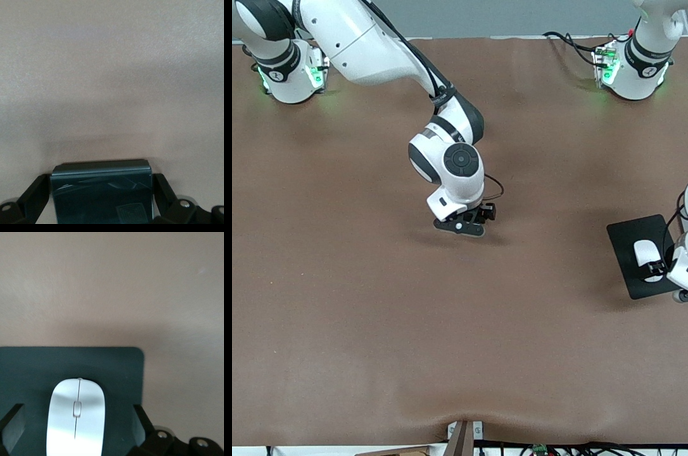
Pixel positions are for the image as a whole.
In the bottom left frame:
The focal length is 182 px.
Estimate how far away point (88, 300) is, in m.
0.188
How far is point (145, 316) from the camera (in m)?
0.190
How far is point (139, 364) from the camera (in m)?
0.197
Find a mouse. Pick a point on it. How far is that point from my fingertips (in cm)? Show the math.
Where the fingertips would meet: at (78, 414), depth ≈ 16.4 cm
Mouse: at (77, 402), depth ≈ 18.6 cm
Ahead = object depth − fingertip depth = 18.6 − 16.4 = 2.2 cm
Right of the fingertips ≈ -0.2 cm
Down from the fingertips ≈ -0.4 cm
Distance = √(ahead² + right² + down²) = √(2.2² + (-0.2)² + (-0.4)²) = 2.2 cm
